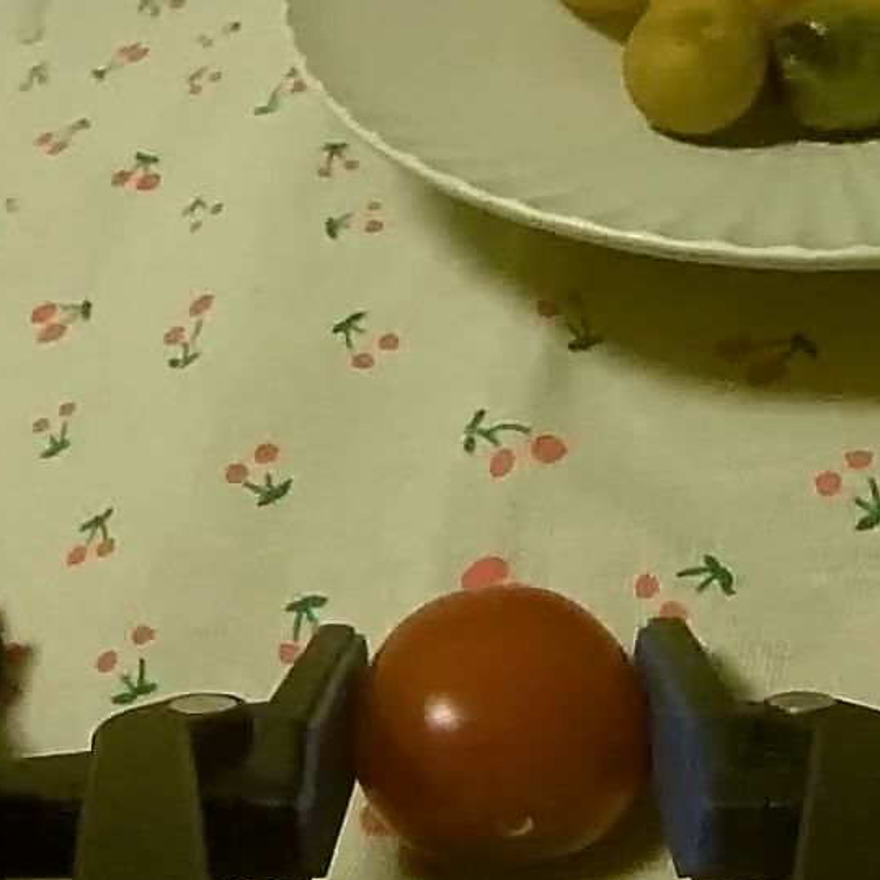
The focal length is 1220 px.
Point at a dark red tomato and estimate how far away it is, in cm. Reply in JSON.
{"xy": [498, 707], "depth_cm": 11.9}
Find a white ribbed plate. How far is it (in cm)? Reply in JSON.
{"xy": [425, 22], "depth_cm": 24.1}
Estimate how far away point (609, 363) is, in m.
0.20
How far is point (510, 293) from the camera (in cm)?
21.8
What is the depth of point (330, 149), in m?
0.26
